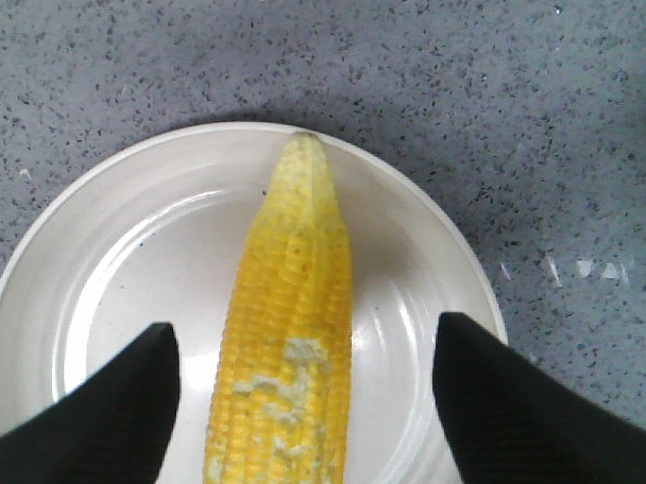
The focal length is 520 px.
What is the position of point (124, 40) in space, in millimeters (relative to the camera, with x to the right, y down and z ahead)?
(-86, -87, 224)

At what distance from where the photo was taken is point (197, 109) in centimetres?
22.6

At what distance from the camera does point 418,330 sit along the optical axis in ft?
0.74

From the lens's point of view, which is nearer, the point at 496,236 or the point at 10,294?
the point at 10,294

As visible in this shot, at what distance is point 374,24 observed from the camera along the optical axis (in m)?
0.23

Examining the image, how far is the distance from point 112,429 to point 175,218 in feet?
0.49

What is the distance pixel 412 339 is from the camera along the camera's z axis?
226 mm

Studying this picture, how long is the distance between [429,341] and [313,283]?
7.3cm

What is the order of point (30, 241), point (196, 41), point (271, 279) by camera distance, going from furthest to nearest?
1. point (196, 41)
2. point (30, 241)
3. point (271, 279)

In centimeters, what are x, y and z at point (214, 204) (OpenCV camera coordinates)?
(-4.6, -1.6, 22.0)

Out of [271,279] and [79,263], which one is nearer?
[271,279]

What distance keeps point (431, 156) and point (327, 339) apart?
100 mm

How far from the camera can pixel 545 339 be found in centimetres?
23.8

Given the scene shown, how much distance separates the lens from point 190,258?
0.737 feet

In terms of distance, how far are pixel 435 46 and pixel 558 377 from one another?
0.15m

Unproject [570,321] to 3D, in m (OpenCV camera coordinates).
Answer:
(0.108, 0.034, 0.237)

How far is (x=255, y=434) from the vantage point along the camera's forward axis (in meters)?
0.16

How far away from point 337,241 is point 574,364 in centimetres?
13.0

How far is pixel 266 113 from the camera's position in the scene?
0.23 metres

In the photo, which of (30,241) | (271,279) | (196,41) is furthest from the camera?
(196,41)

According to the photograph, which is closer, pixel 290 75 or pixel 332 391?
pixel 332 391

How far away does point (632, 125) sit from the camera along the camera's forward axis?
0.23 metres

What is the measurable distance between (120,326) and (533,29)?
22.0 cm
